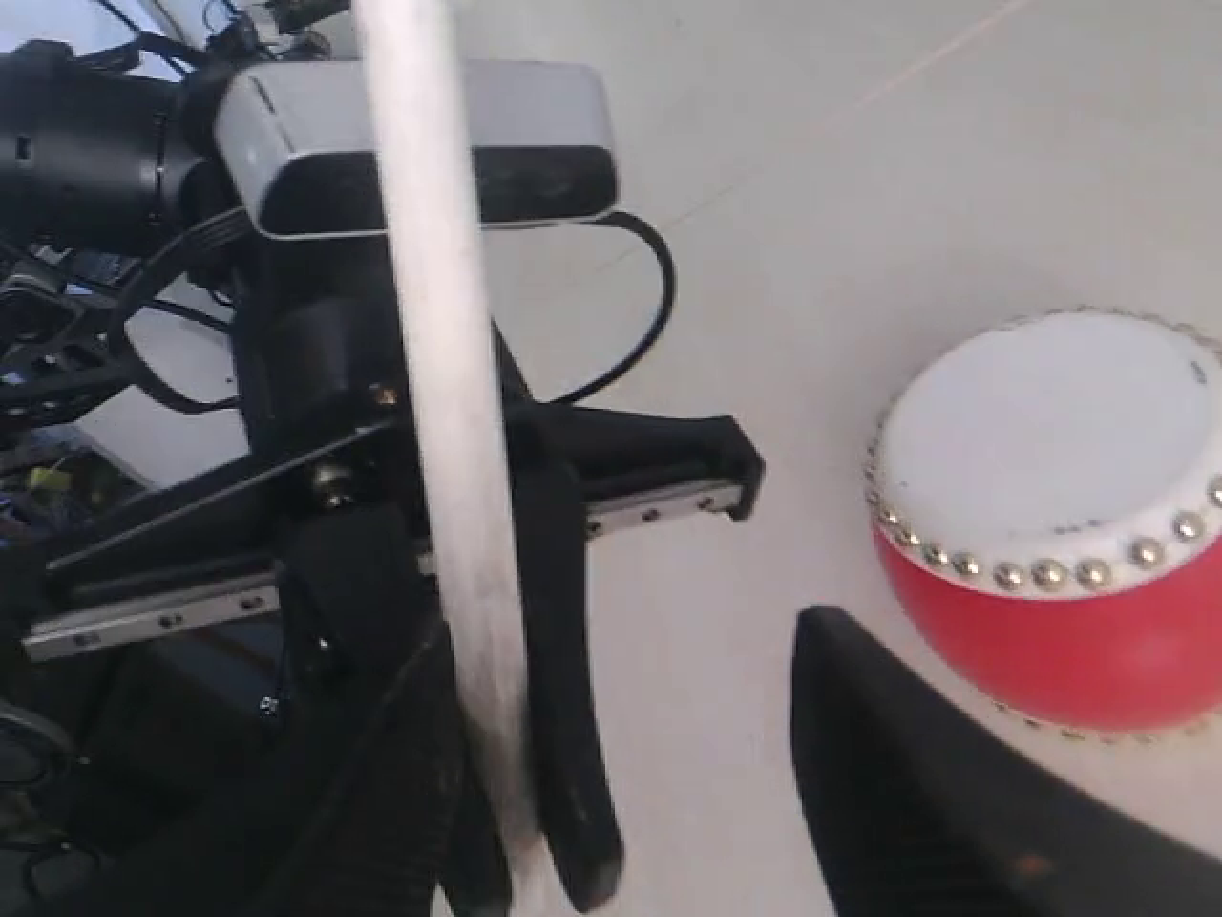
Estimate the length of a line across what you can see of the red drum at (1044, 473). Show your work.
True span ≈ 13.7 cm
Opposite edges: (1044, 318), (1044, 719)
Apparent span = 719 - 318 = 401 px
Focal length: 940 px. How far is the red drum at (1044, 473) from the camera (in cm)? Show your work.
Distance = focal length * true span / apparent span = 940 * 13.7 / 401 = 32.1 cm
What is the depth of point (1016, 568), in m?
0.280
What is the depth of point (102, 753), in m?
0.475
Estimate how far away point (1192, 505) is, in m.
0.265
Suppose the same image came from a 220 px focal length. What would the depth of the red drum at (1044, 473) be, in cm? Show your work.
Distance = focal length * true span / apparent span = 220 * 13.7 / 401 = 7.5 cm
